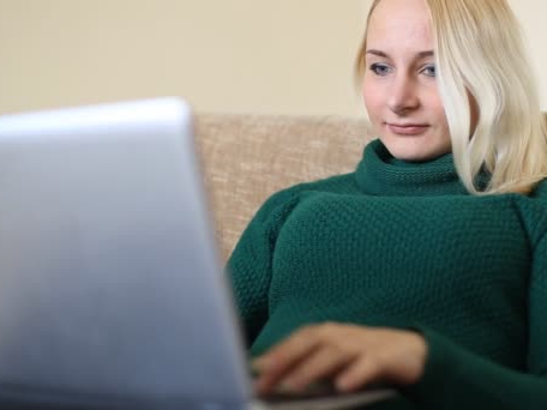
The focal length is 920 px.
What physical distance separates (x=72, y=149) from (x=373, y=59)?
2.69ft

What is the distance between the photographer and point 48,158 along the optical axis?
2.30 feet

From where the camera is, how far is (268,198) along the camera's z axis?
1550mm

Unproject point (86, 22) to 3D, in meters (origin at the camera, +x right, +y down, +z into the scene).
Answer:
(-0.43, -0.42, 2.13)

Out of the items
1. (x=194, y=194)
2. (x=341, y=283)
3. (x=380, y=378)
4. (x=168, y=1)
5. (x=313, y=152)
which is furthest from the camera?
(x=168, y=1)

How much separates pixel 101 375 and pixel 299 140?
3.05 feet

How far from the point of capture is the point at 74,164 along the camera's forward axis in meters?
0.69

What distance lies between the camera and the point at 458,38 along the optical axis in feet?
4.35

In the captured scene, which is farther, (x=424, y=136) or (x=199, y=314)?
(x=424, y=136)

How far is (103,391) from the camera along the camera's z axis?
750mm

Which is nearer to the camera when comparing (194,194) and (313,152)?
(194,194)

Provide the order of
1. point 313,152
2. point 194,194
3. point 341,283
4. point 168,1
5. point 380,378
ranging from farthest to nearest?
point 168,1
point 313,152
point 341,283
point 380,378
point 194,194

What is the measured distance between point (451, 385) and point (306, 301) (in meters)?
0.39

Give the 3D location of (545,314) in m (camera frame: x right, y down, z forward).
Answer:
(0.33, 0.13, 1.11)

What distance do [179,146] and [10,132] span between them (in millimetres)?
160

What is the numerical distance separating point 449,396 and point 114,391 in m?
0.33

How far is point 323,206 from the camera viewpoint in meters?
1.29

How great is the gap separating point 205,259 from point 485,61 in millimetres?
812

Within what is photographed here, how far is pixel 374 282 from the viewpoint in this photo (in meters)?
1.20

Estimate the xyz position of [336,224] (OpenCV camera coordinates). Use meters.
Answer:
(0.09, 0.03, 1.26)

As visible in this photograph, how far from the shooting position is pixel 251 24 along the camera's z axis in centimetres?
244

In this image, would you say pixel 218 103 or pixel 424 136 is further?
pixel 218 103

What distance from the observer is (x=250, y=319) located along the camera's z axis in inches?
54.2
